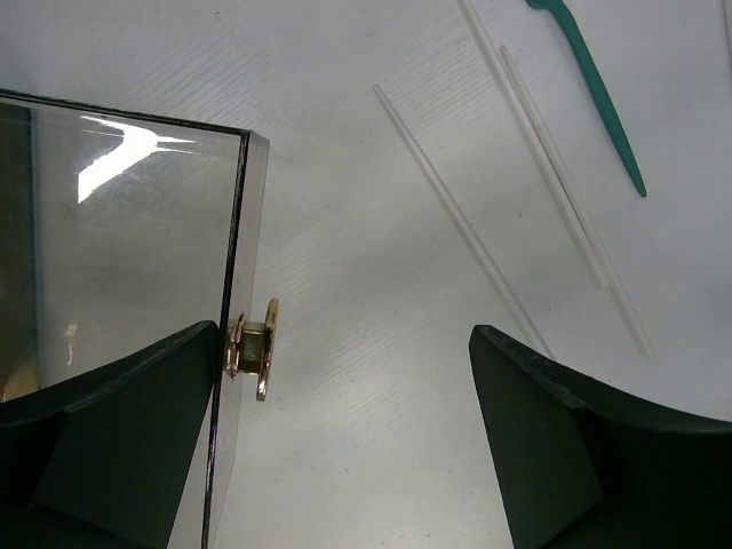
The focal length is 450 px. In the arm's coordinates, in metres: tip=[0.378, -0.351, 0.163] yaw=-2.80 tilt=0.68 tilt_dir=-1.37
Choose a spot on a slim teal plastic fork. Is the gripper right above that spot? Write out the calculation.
Slim teal plastic fork: at (567, 23)
Going straight down, the gripper lands at: (328, 264)
Gap right in the picture ≈ 0.136 m
Gap up in the picture ≈ 0.140 m
Picture right, in the arm's axes = (cos(yaw), sin(yaw)) = (cos(-2.80), sin(-2.80)) = (-0.942, -0.335)
Picture up, in the arm's axes = (-sin(yaw), cos(yaw)) = (0.335, -0.942)
Move = gap right * picture right + gap up * picture up = 0.136 * (-0.942, -0.335) + 0.140 * (0.335, -0.942) = (-0.081, -0.177) m
New position = tip + move = (0.378, -0.351) + (-0.081, -0.177) = (0.297, -0.528) m
Length of the move = sqrt((-0.081)^2 + (-0.177)^2) = 0.195 m
Lined up (within 0.02 m)? 0.195 >= 0.02, so no
